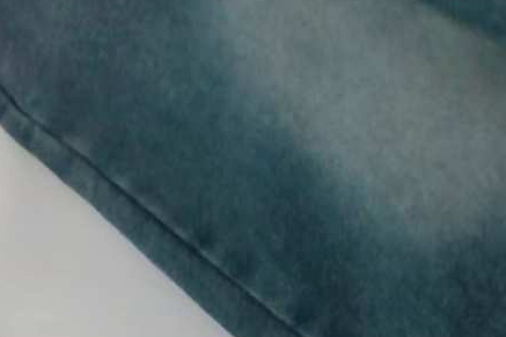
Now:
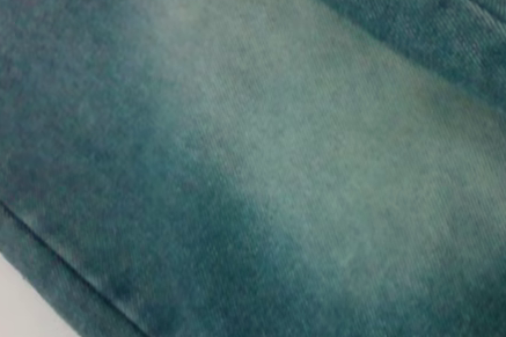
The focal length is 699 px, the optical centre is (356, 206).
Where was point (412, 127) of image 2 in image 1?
[461, 84]
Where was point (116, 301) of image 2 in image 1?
[201, 250]
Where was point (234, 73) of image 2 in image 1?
[297, 45]
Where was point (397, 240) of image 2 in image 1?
[450, 186]
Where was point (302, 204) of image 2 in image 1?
[363, 158]
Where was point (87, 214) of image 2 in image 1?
[172, 177]
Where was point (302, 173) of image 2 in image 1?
[362, 130]
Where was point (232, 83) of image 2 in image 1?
[295, 54]
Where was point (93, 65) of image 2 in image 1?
[171, 45]
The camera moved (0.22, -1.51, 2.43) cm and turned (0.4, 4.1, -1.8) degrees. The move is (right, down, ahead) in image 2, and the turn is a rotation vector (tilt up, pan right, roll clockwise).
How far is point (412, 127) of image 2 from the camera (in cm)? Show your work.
Match in image 1: (461, 84)
Lens distortion: small
With the camera's turn undone = (461, 84) rotated by (-0.4, -4.1, 1.8) degrees = (414, 93)
Shift in y = 93 - 127 = -34 px
Pixels from centre = 93 - 206 = -113 px
Depth = (focal length * move down - pixels from centre * move ahead) / shift = (699 * (-1.51) - (-113) * 2.43) / (-34) = (-1055.49 - (-274.59)) / (-34) = -780.9 / (-34) = 23.0 cm
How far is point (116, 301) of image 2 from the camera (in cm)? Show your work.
Match in image 1: (201, 250)
Lens distortion: small
With the camera's turn undone = (201, 250) rotated by (-0.4, -4.1, 1.8) degrees = (146, 250)
Shift in y = 250 - 301 = -51 px
Pixels from centre = 250 - 206 = 44 px
Depth = (focal length * move down - pixels from centre * move ahead) / shift = (699 * (-1.51) - 44 * 2.43) / (-51) = (-1055.49 - 106.92) / (-51) = -1162.41 / (-51) = 22.8 cm
